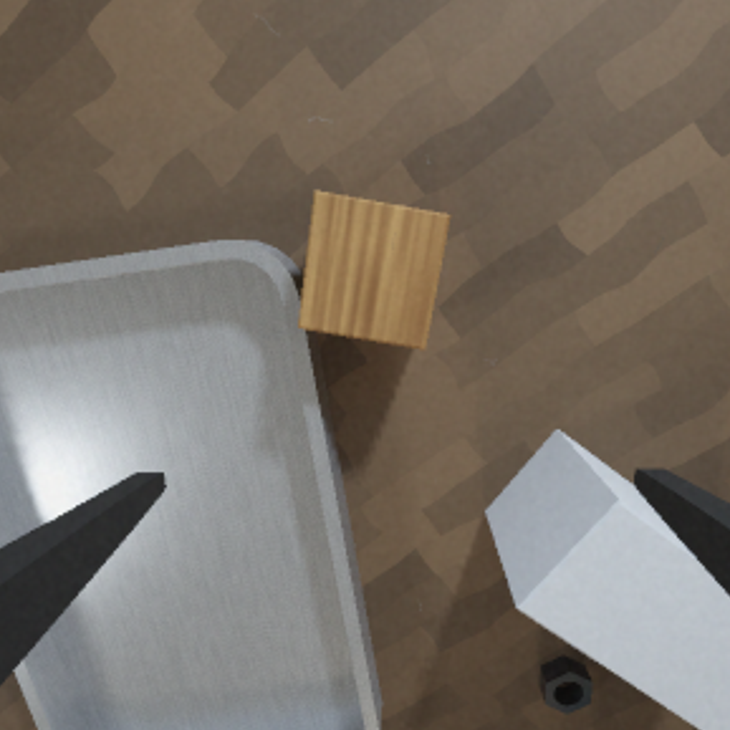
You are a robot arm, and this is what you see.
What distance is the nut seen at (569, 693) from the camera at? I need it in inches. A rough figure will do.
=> approximately 11 in
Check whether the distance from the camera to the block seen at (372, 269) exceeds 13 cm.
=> yep
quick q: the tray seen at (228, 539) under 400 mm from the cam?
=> yep
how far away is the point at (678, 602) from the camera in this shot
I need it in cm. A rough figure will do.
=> approximately 19 cm
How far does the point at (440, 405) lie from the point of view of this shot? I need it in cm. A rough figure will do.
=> approximately 27 cm
